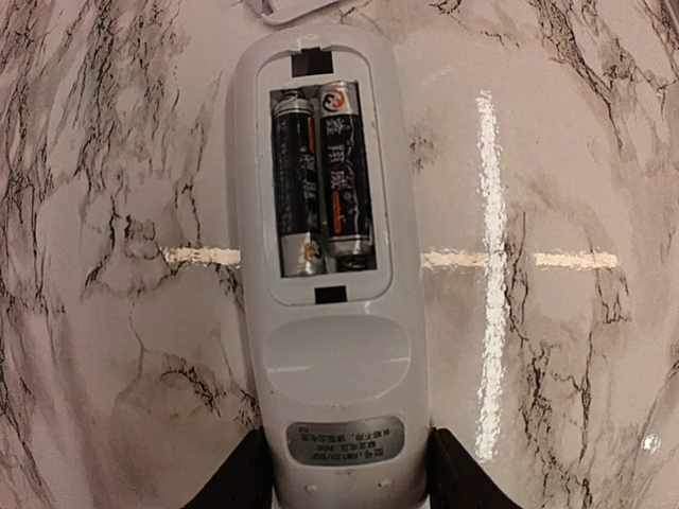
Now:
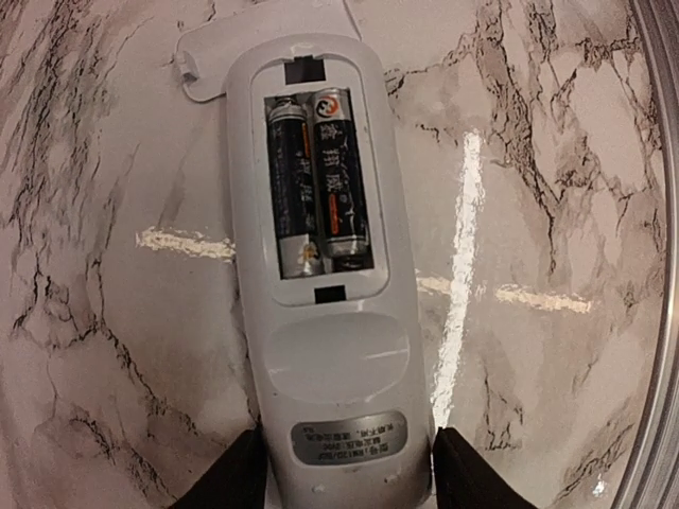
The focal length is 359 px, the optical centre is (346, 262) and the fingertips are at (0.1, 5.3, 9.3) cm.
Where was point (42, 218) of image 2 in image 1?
[116, 161]
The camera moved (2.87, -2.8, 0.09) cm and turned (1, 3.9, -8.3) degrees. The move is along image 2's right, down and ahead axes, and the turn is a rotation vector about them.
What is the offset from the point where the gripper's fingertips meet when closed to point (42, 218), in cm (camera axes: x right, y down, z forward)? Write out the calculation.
Match in image 1: (116, 161)
Lens distortion: too large to triangulate
Estimated depth: about 9.4 cm
Right of the camera: about -10.6 cm
Down from the camera: about -1.5 cm
From the fingertips = (right, down, depth) - fingertips = (-10.6, -1.5, 9.4) - (0.1, 5.3, 9.3) = (-10.7, -6.8, 0.1) cm
Between the fingers? no
